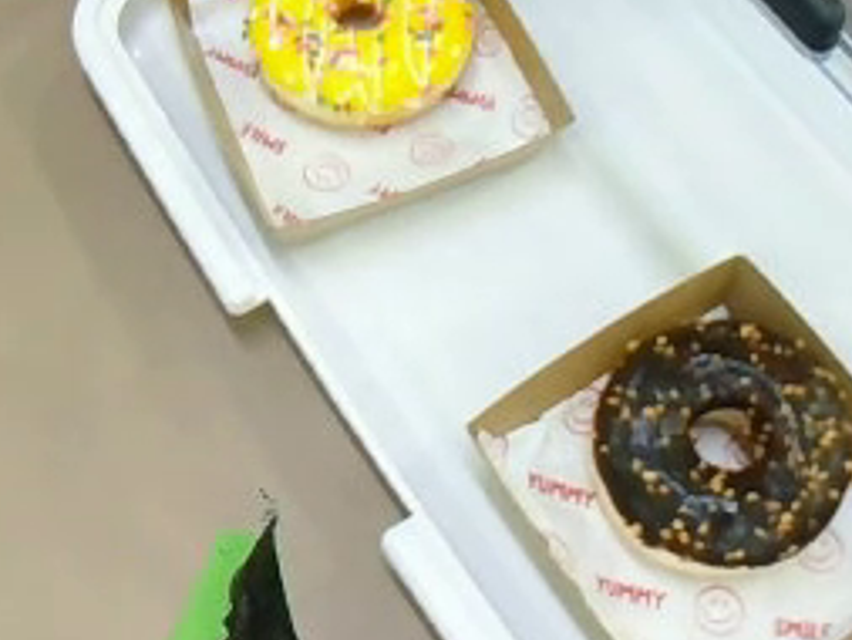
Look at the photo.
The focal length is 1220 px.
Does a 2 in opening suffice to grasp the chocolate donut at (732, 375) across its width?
no
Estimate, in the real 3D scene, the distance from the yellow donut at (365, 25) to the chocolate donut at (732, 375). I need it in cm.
21.0 cm
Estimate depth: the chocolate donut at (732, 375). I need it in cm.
42.6 cm
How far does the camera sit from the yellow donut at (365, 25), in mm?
497 mm
